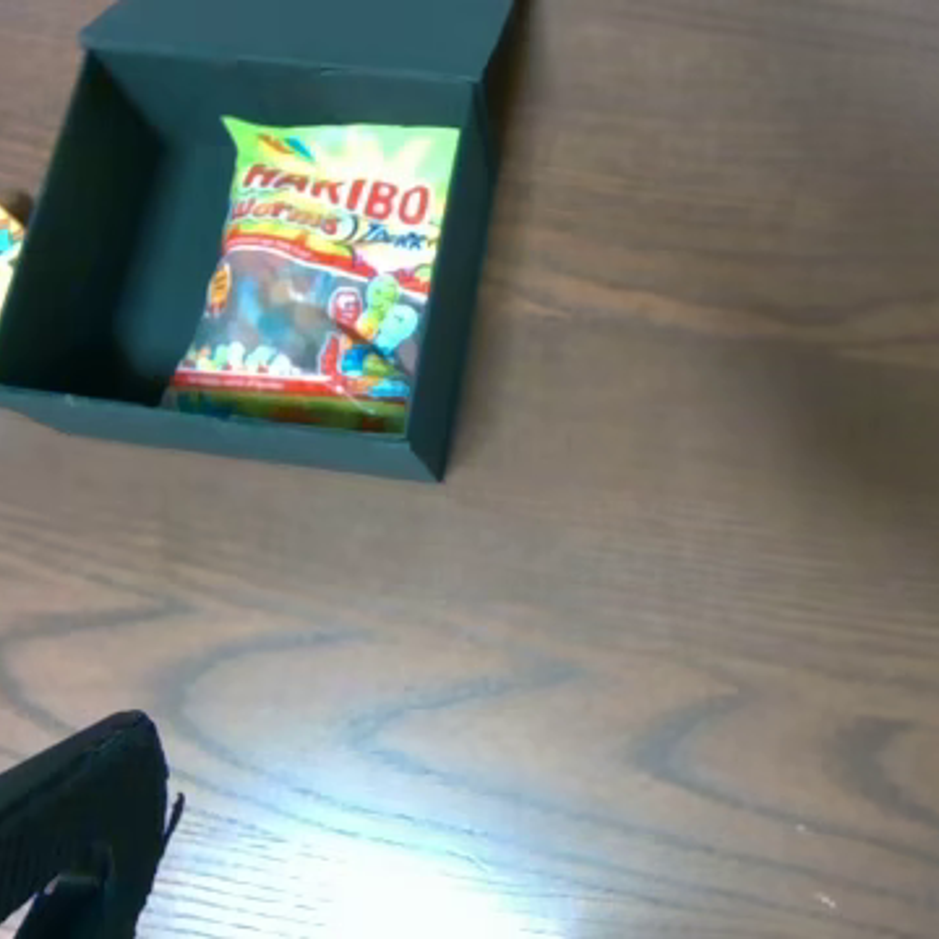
Query: Give me the fingertip distance to the box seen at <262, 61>. No need to be exact.
Result: The fingertips are 408 millimetres from the box.
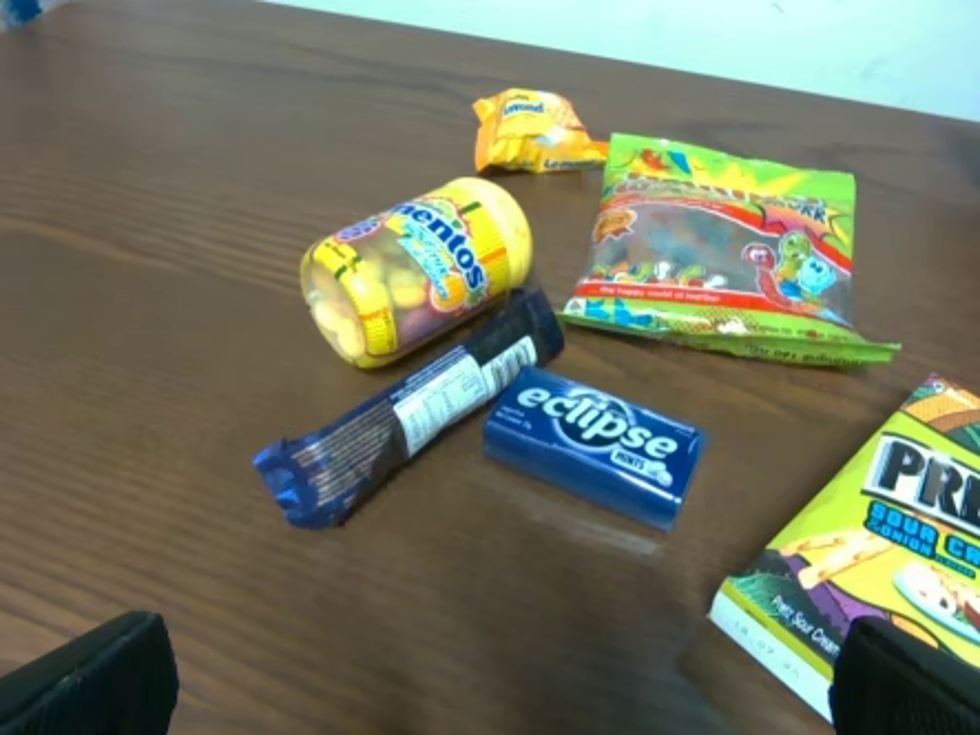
Query: Give me the fingertip distance to the pretzel-stick box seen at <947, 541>. No need to be exact.
Result: The fingertips are 198 millimetres from the pretzel-stick box.
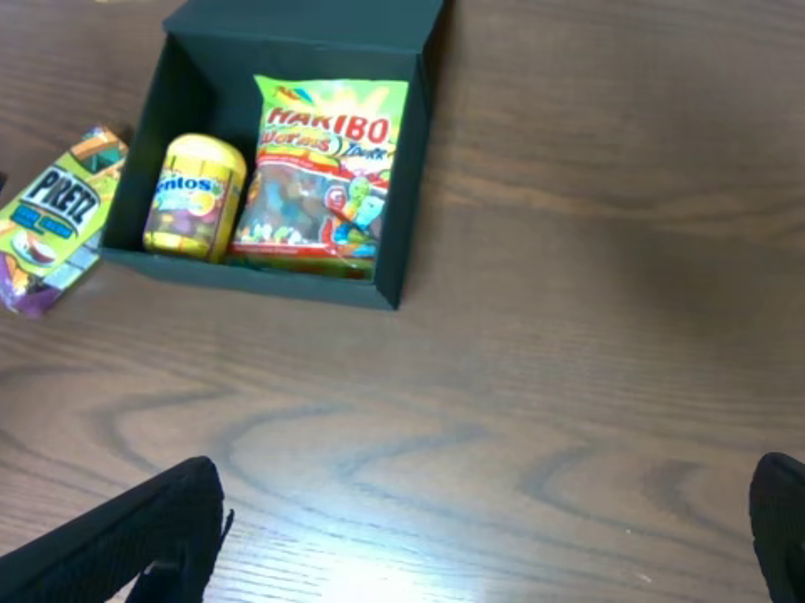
Query: Give me the fingertip distance to the box seen at <279, 39>. No need to be exact.
Result: The fingertips are 410 millimetres from the box seen at <279, 39>.
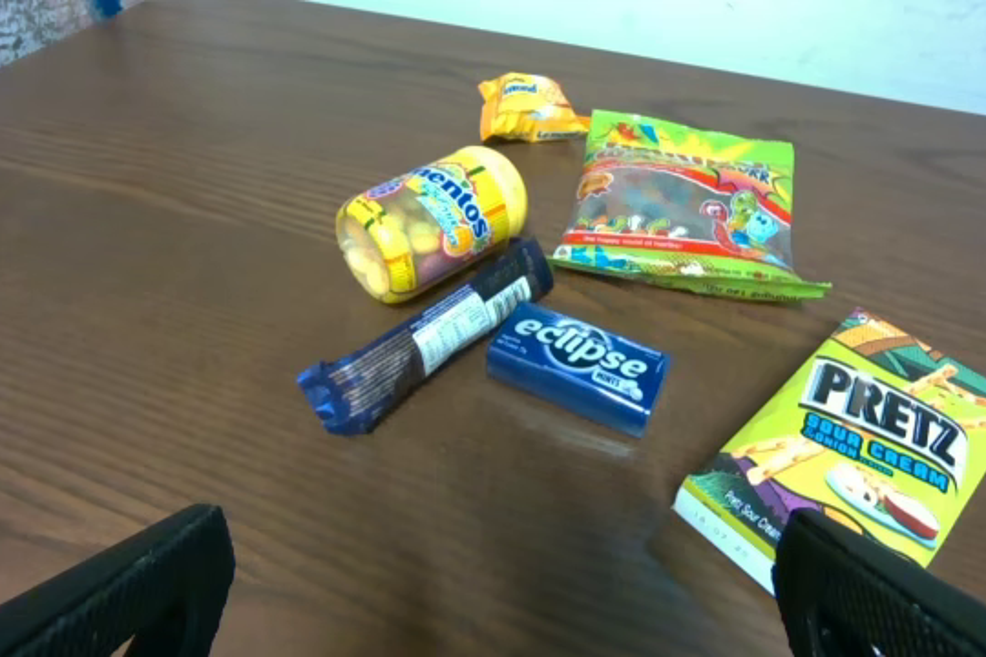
Query: Give me the fingertip distance to the pretzel-stick box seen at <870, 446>. No need to be exact.
Result: The fingertips are 198 millimetres from the pretzel-stick box.
